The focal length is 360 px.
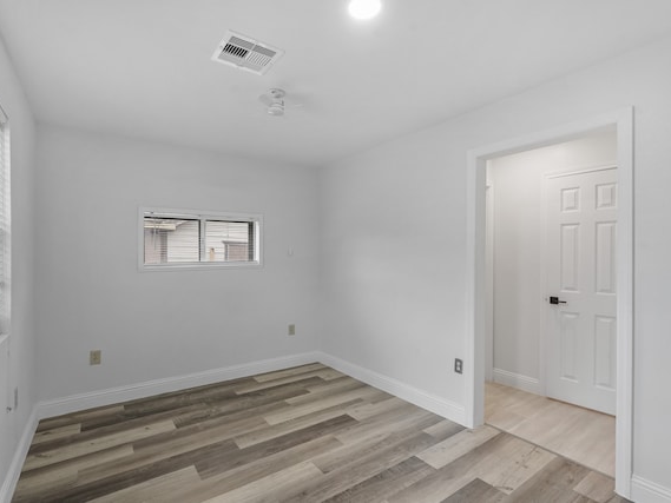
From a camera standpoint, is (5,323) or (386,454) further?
(386,454)

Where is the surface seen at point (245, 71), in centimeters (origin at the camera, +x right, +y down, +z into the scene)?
(-54, -108, 212)

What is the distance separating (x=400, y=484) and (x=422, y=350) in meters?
1.24

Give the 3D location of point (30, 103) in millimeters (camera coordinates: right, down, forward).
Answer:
(-2170, -1055, 2475)

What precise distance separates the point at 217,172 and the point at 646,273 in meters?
3.52

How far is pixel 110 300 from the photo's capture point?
315 centimetres

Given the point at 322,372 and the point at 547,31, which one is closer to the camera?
the point at 547,31

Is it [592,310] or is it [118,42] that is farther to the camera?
[592,310]

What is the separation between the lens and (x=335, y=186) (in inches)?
167

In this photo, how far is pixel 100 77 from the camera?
215cm

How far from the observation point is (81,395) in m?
3.01

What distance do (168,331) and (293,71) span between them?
2.64m

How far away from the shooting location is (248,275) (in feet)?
13.0

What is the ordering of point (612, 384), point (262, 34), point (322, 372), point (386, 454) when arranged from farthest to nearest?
point (322, 372), point (612, 384), point (386, 454), point (262, 34)

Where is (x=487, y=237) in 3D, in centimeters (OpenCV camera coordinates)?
(160, -15, 384)

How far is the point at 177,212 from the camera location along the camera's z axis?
11.4 ft

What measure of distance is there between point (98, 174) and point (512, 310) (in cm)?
414

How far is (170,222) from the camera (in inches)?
138

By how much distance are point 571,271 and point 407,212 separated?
5.08 feet

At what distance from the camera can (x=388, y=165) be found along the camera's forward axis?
11.6ft

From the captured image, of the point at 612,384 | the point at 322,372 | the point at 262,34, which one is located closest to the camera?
the point at 262,34

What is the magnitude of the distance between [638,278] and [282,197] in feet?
10.7

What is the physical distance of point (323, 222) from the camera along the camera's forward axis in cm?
444
